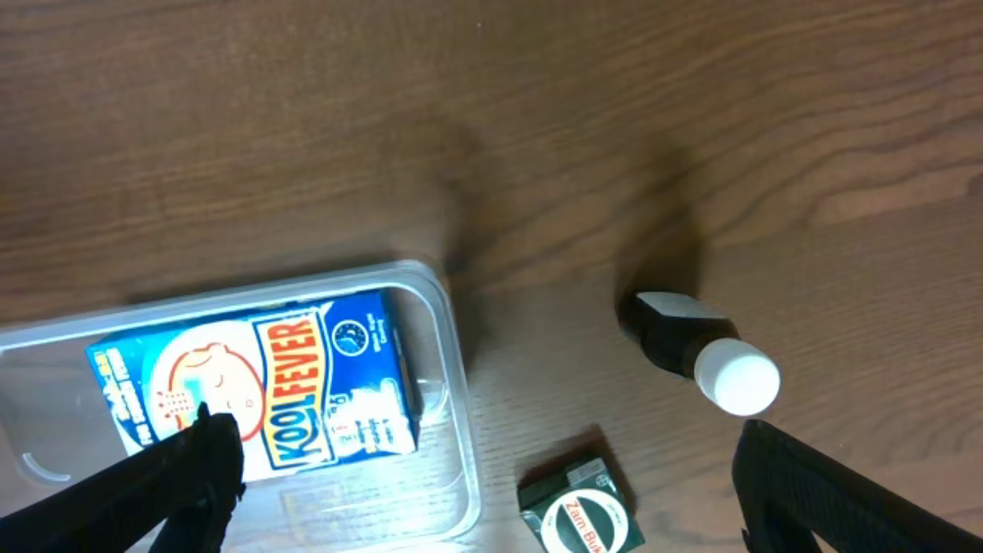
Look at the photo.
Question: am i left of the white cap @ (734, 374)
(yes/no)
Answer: Yes

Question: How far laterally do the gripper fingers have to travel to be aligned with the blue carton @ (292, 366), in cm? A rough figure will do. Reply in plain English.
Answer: The lateral shift required before the jaws line up with the blue carton @ (292, 366) is 12 cm to the left.

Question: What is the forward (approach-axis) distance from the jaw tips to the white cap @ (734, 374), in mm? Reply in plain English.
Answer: Moving straight along its axis, the tool tip reaches the level of the white cap @ (734, 374) after 108 mm.

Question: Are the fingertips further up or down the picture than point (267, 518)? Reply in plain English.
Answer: In the picture, the fingertips appear further up.

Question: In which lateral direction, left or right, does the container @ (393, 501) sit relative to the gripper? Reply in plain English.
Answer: The lateral correction needed for the container @ (393, 501) is to the left.

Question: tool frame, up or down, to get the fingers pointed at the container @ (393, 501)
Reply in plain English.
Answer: For pointing at the container @ (393, 501), the required vertical shift in gripper coordinates is down.

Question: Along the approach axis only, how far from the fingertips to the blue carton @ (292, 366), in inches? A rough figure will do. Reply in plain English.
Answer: The forward offset of the blue carton @ (292, 366) from the gripper's fingertips along the gripper's pointing direction is 7 in.

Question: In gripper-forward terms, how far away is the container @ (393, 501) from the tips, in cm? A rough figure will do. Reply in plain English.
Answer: Depth-wise, along the approach, the container @ (393, 501) lies in front of the fingers by 18 cm.

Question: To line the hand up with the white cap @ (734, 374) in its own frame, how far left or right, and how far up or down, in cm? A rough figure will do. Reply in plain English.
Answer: The alignment correction needed for the white cap @ (734, 374) in the end effector's frame is 11 cm to the right and 6 cm down.

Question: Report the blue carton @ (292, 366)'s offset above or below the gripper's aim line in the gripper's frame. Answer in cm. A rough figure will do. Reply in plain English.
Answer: The up/down offset of the blue carton @ (292, 366) from the tool axis, in the gripper's frame, is 10 cm down.

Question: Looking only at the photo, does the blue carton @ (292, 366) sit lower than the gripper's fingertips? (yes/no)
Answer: No.

